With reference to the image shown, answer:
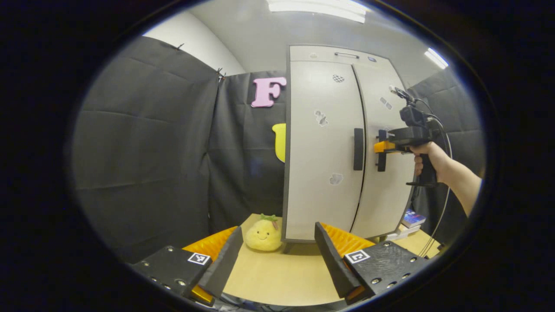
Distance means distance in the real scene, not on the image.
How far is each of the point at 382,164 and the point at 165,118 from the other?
1070mm

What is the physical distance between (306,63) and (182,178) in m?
0.973

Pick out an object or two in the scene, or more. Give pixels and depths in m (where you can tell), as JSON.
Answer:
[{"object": "table", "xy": [281, 277]}, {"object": "white double-door shoe cabinet", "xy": [329, 173], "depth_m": 0.427}, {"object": "yellow plush toy", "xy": [264, 234], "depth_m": 0.527}, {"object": "cable", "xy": [445, 207]}]

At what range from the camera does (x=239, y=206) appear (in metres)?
1.023

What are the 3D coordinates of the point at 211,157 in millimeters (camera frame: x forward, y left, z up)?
(1023, 523, 14)

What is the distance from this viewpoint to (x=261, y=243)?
0.514 metres

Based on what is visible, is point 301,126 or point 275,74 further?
point 275,74

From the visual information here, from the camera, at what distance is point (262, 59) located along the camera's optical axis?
6.321 ft

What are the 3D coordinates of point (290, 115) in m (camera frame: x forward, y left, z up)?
(0.445, -0.046, 0.167)

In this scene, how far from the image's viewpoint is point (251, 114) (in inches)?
40.04

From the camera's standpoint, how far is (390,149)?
0.304 meters

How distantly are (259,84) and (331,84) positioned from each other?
0.806 metres

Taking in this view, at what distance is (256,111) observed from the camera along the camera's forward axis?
101.4 cm

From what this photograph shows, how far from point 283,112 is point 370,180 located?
0.812 meters

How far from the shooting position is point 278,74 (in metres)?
1.022

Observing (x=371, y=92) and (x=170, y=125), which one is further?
(x=170, y=125)

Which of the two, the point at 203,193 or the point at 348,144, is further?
the point at 203,193

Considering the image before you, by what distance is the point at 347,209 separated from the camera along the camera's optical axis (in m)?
0.416
